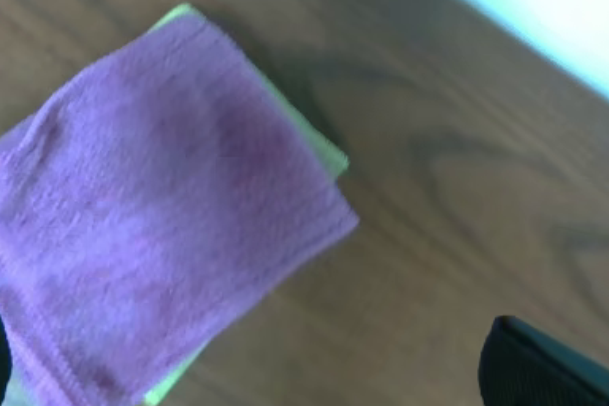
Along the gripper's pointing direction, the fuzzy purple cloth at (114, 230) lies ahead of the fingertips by 86 millimeters.
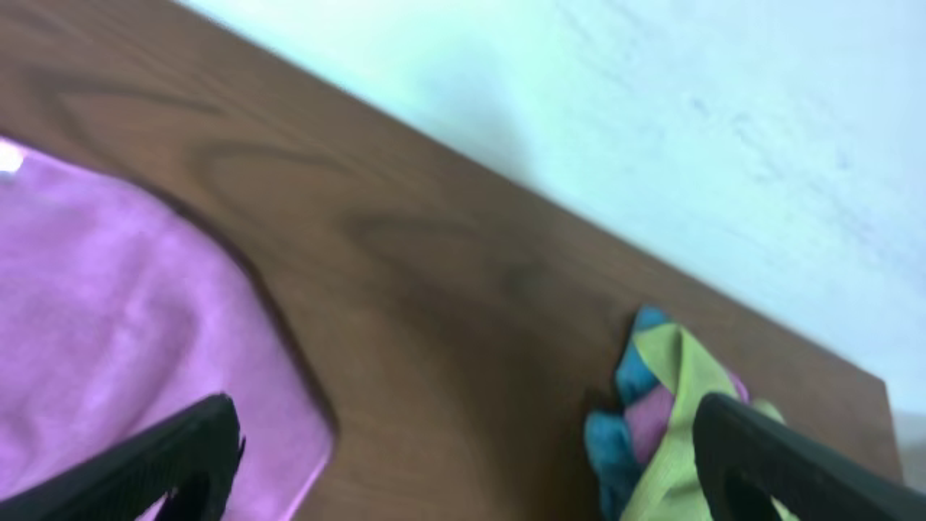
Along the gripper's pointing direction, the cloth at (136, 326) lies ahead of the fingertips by 150 millimeters.
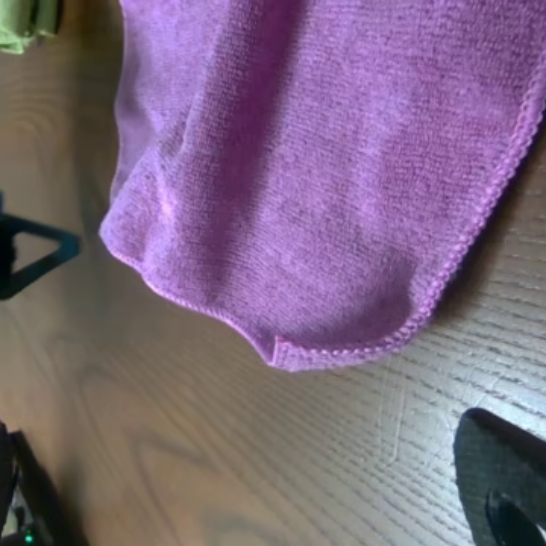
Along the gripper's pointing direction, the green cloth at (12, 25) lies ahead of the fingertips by 372 millimeters.
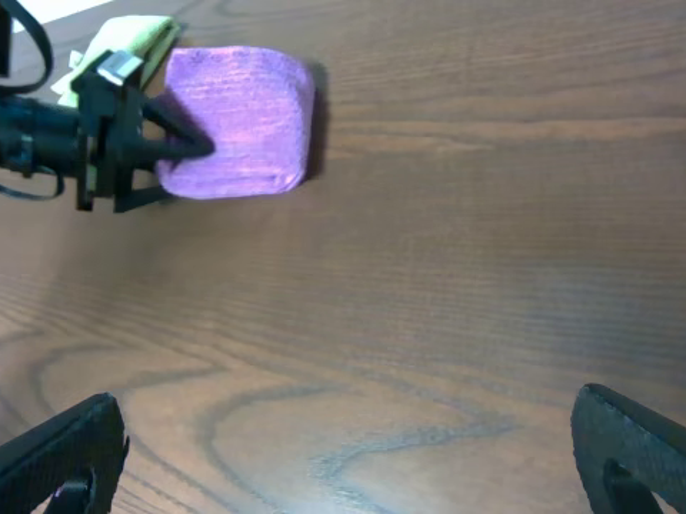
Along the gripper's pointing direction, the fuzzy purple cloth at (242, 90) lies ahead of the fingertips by 321 millimeters.
